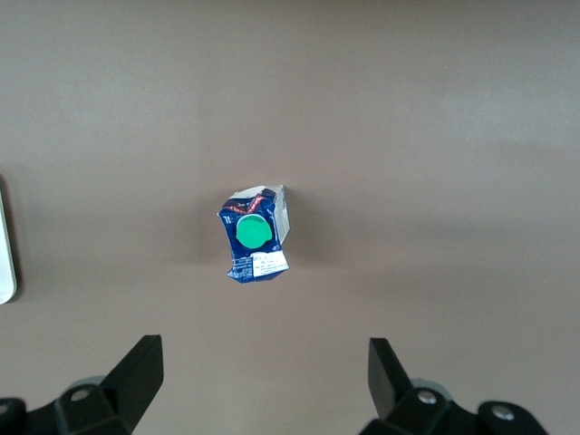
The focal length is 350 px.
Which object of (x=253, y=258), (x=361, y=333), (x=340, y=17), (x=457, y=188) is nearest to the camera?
(x=253, y=258)

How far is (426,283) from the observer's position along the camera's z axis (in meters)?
0.558

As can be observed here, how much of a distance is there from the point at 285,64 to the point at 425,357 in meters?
0.514

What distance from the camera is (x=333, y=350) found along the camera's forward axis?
0.579 m

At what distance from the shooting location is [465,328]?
57.3 centimetres

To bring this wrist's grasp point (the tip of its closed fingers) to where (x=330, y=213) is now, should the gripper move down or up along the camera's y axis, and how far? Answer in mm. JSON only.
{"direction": "up", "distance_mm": 68}

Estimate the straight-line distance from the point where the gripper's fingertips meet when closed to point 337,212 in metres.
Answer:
0.387

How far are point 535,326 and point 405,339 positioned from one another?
21.4cm

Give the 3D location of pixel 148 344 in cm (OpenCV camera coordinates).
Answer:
(-5.8, 5.0, 13.9)

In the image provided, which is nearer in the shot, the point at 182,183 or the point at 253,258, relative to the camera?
the point at 253,258

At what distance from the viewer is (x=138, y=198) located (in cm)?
53.0

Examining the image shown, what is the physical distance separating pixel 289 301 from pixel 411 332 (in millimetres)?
208

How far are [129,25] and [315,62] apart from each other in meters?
0.266

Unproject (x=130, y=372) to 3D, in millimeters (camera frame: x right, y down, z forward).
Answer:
(-56, 53, 120)

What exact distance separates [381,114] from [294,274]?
0.897 ft

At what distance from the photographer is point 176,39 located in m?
0.490

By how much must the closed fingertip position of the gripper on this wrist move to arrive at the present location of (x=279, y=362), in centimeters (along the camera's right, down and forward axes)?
(-1.0, 18.0, 41.9)

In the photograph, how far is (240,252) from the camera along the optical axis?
349 millimetres

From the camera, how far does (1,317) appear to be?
0.564 meters

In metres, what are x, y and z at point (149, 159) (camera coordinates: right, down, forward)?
(-0.213, -0.088, 0.520)

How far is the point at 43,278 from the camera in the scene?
0.552 m

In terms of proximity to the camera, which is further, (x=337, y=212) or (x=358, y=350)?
(x=358, y=350)

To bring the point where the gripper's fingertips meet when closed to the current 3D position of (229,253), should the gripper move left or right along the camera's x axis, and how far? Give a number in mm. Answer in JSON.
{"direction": "left", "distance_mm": 87}

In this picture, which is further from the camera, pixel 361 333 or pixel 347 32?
pixel 361 333

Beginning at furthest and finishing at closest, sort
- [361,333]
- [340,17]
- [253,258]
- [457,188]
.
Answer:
[361,333]
[457,188]
[340,17]
[253,258]

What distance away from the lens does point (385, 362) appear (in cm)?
12.5

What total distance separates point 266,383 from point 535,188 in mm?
530
